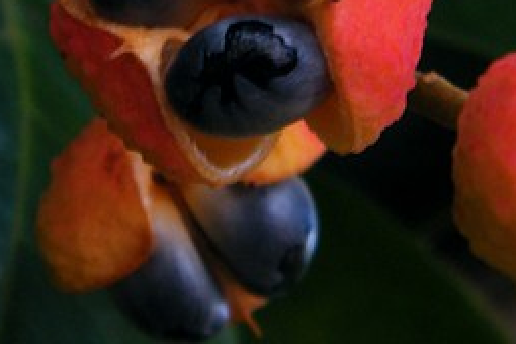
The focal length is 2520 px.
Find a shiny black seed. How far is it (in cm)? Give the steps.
Position in the image: (247, 75)
Opposite edges: (166, 90), (324, 61)
Span in the image = √((324 - 166)² + (90 - 61)²) = 161 px
Real span ≈ 1.2 cm
Distance from the camera = focal length · real span / span in the image = 2520 · 1.2 / 161 = 18.8 cm
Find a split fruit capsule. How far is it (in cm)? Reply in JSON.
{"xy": [274, 7], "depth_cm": 18.9}
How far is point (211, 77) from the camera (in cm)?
18.2
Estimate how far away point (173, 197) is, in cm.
21.0
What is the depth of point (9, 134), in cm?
23.9
